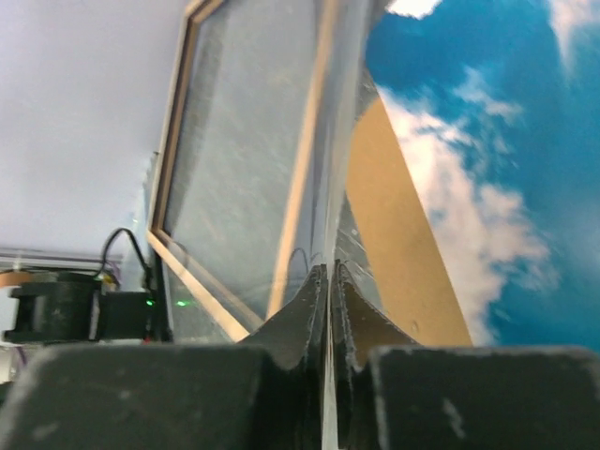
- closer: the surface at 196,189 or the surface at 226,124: surface at 226,124
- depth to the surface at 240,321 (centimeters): 32.5
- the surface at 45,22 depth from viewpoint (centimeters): 56.8
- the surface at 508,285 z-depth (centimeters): 13.3
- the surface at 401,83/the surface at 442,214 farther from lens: surface at 401,83
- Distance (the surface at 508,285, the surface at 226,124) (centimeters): 35.0
